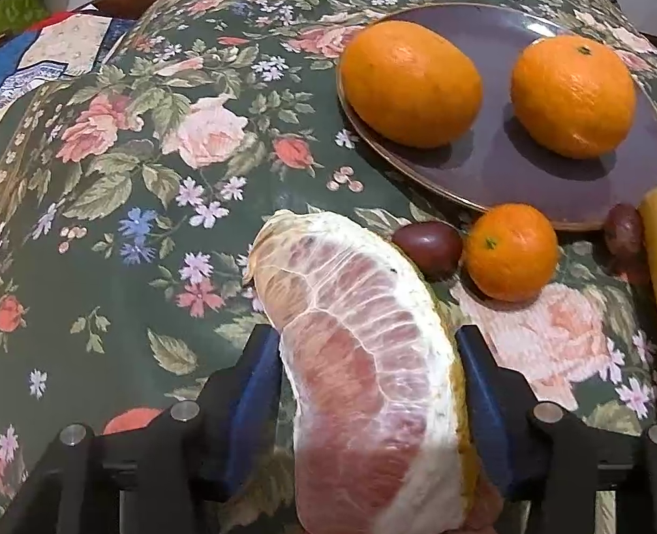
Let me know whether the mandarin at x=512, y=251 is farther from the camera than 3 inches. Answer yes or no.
Yes

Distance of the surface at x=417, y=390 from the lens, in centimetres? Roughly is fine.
9 centimetres

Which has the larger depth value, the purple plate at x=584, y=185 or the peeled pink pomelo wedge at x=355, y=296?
The purple plate

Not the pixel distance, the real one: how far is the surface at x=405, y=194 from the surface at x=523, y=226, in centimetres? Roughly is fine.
6 centimetres

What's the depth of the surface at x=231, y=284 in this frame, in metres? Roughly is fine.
0.14 metres

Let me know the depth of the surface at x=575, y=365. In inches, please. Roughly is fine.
4 inches

